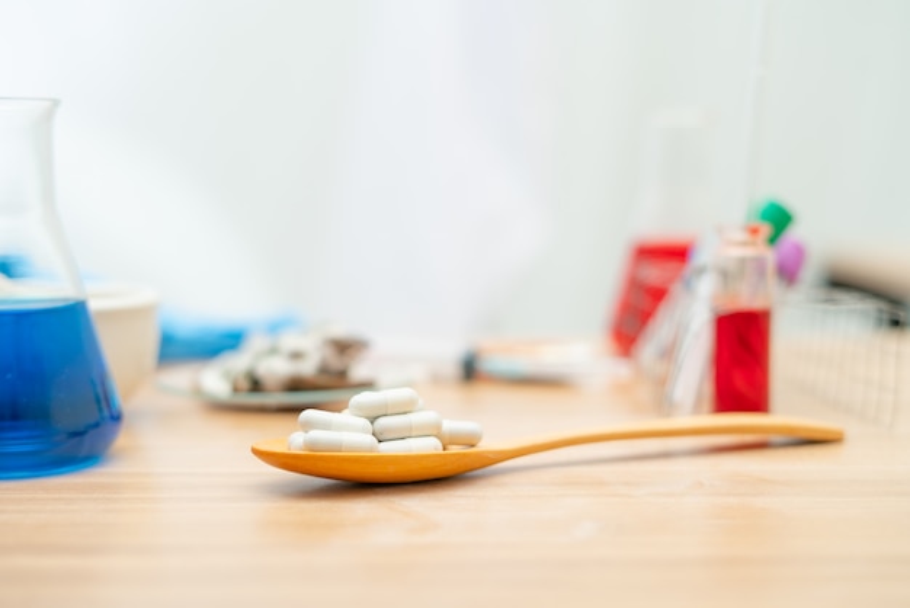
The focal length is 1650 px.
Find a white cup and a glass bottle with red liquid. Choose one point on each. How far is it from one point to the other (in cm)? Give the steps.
White cup: at (127, 332), depth ~ 58.7 cm
Glass bottle with red liquid: at (743, 319), depth ~ 57.9 cm
Offset in the image plane ~ 21.8 cm
Depth offset = 58.7 - 57.9 = 0.8 cm
Total distance = sqrt(offset in the image plane**2 + depth offset**2) = sqrt(21.8**2 + 0.8**2) = 21.8 cm
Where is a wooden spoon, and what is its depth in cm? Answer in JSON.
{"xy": [522, 448], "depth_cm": 51.9}
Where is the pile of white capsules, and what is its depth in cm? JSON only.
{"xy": [381, 426], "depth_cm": 49.2}
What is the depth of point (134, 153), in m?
0.910
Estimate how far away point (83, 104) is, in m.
0.869
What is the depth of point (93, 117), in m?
0.879
